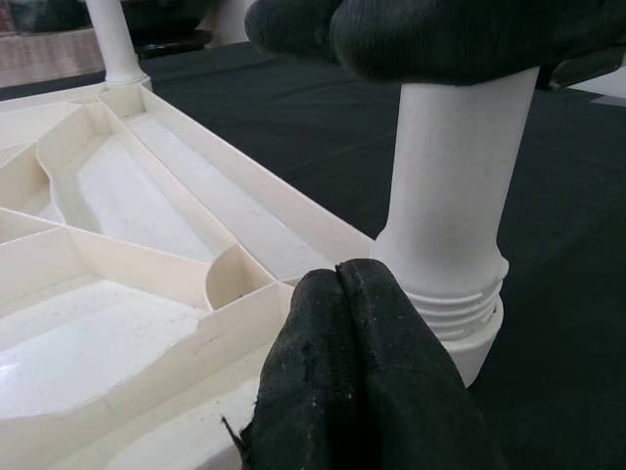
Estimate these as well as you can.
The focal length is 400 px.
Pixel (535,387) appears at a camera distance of fifteen centimetres.
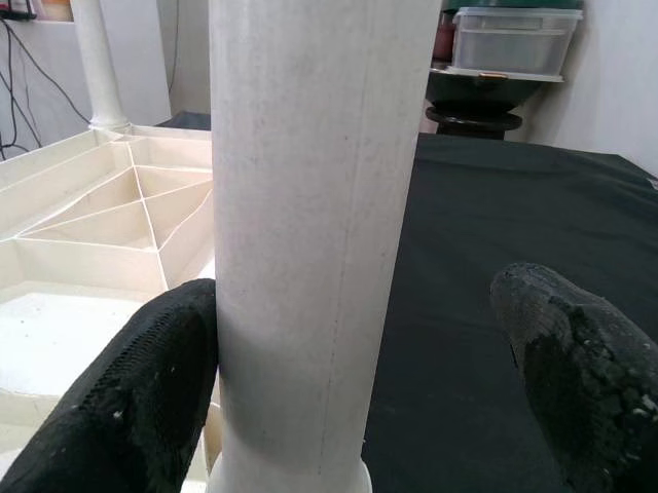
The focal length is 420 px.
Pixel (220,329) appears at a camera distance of eight centimetres.
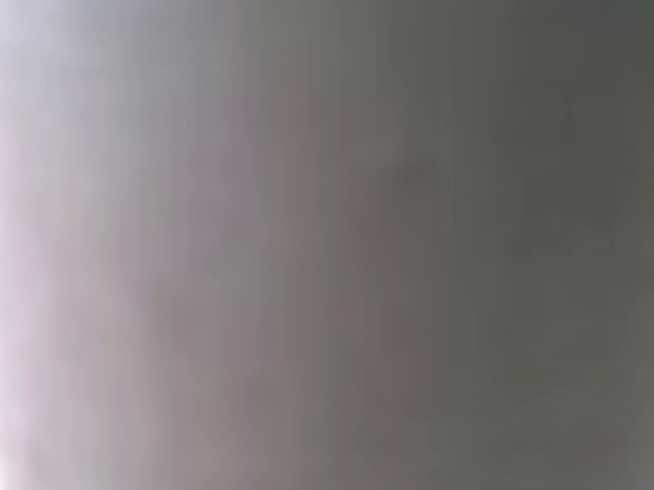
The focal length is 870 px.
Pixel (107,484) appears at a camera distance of six centimetres.
